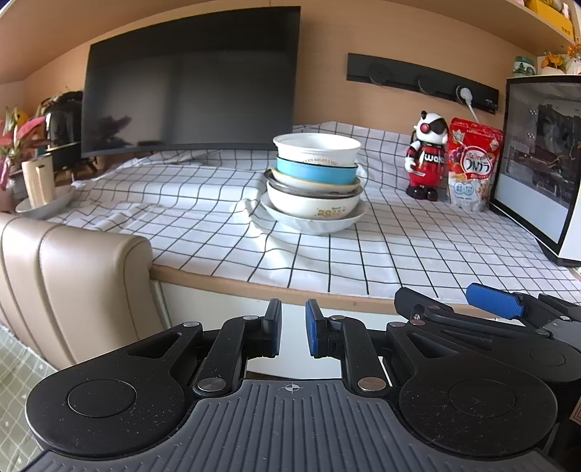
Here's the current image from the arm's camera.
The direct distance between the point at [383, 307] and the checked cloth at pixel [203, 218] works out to 34.5cm.
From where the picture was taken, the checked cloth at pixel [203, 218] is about 48.2cm away.
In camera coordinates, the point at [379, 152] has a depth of 75.2cm.
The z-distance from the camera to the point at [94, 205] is 51.0cm.
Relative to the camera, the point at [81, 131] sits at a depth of 68.3cm.
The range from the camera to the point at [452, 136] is 58.3cm.
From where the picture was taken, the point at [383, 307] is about 30.3cm away.
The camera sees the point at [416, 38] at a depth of 57.6cm.
